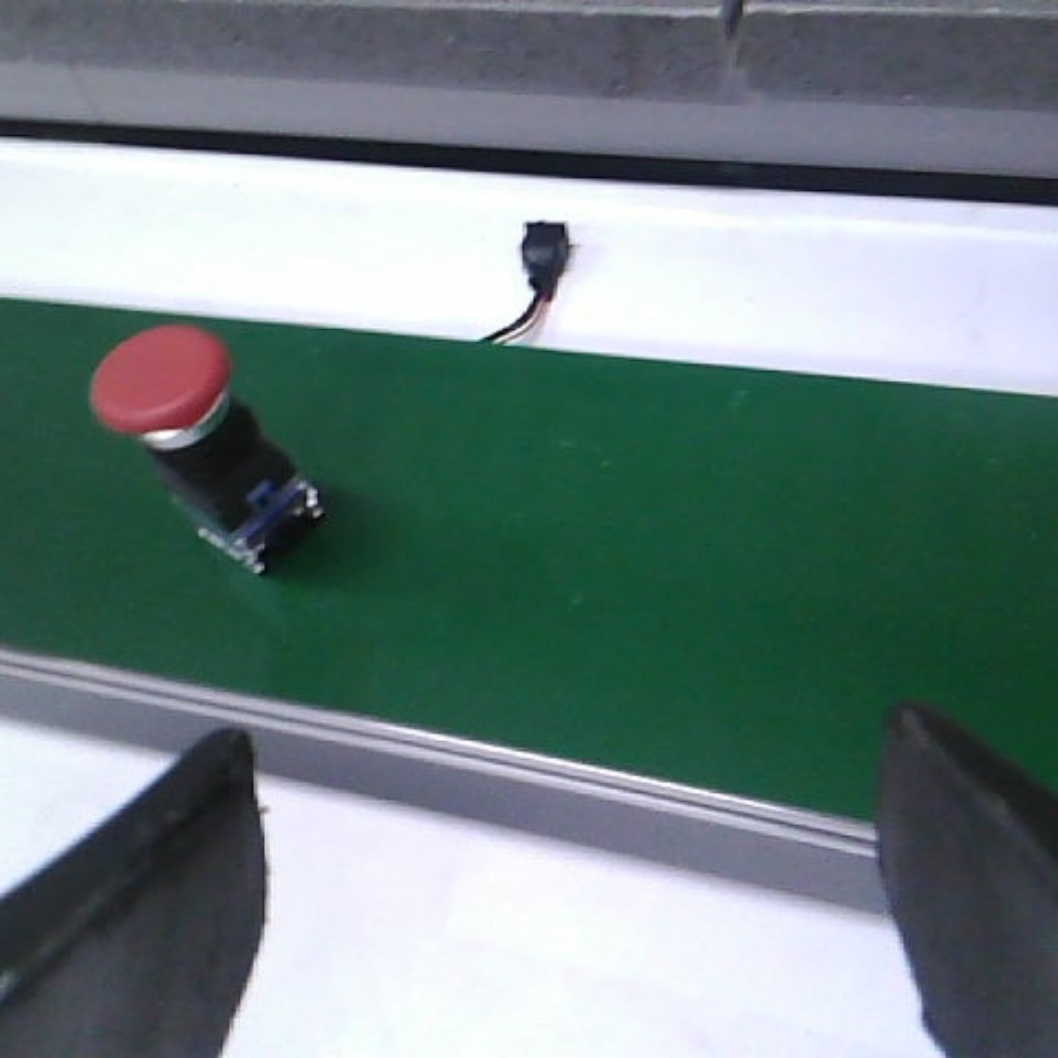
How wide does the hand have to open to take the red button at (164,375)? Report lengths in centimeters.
It measures about 3.6 cm.
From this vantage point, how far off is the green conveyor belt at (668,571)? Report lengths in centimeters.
It's 32.0 cm away.
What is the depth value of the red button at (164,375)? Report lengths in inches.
11.1 in, roughly.
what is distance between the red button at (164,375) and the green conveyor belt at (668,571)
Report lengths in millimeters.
Just about 150 mm.
